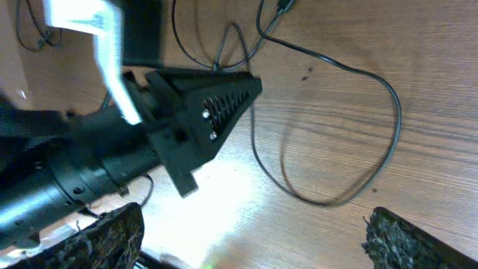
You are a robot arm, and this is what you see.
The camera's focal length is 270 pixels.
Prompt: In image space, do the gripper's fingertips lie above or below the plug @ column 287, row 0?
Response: below

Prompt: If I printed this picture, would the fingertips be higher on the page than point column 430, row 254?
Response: yes

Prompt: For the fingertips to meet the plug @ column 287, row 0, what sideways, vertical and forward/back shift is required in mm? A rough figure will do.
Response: right by 27 mm, up by 71 mm, forward by 220 mm

